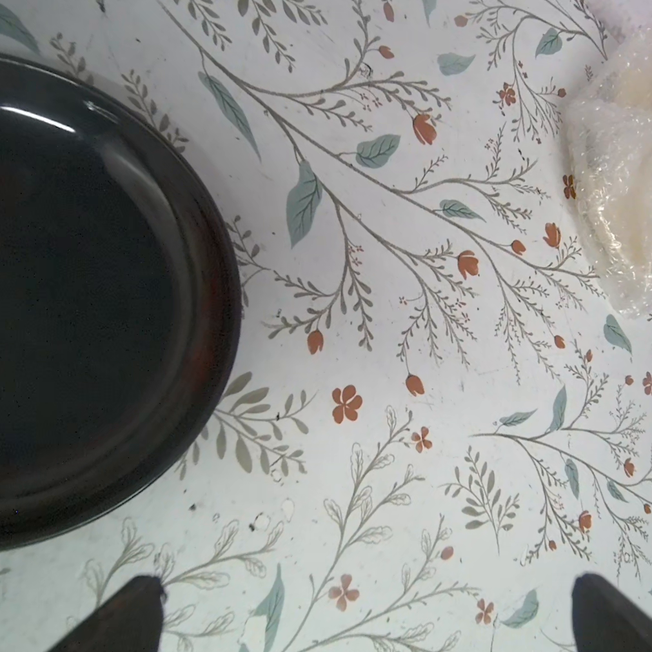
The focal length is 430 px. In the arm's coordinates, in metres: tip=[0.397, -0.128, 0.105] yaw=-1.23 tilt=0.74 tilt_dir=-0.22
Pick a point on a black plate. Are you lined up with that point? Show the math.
Black plate: pixel (14, 282)
Spot straight below the gripper: (285, 509)
Offset right in the picture ≈ -0.097 m
Offset up in the picture ≈ 0.080 m
Picture right, in the arm's axes = (cos(yaw), sin(yaw)) = (cos(-1.23), sin(-1.23)) = (0.334, -0.942)
Picture up, in the arm's axes = (-sin(yaw), cos(yaw)) = (0.942, 0.334)
Move = offset right × picture right + offset up × picture up = -0.097 × (0.334, -0.942) + 0.080 × (0.942, 0.334) = (0.043, 0.118) m
Target = tip + move = (0.397, -0.128) + (0.043, 0.118) = (0.440, -0.010) m
Length of the move = √(0.043² + 0.118²) = 0.126 m
Lined up (within 0.02 m)? 0.126 ≥ 0.02, so no
